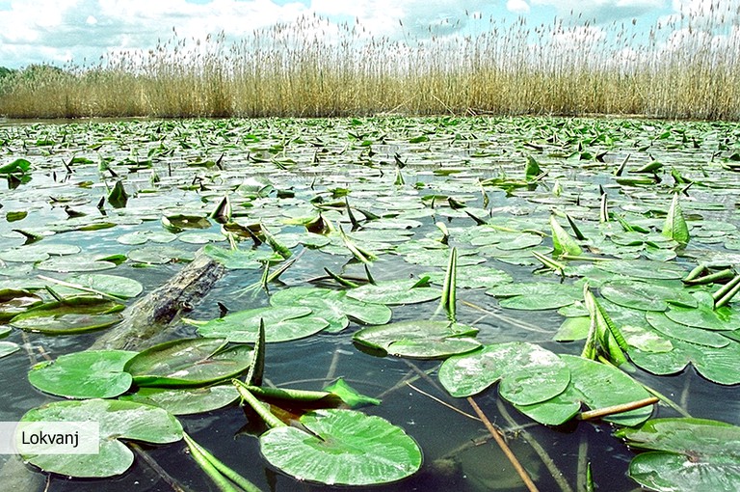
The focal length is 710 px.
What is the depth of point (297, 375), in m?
1.469
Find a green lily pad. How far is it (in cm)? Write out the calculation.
Position in the image: (109, 434)
Opposite edges: (22, 455), (178, 424)
Size in the image = sqrt((178 - 22)^2 + (455 - 424)^2) = 159 px
Physical size: about 27.5 cm
Depth = focal length * physical size / size in the image = 710 * 27.5 / 159 = 122.8 cm
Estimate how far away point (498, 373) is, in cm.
139.7
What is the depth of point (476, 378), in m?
1.386
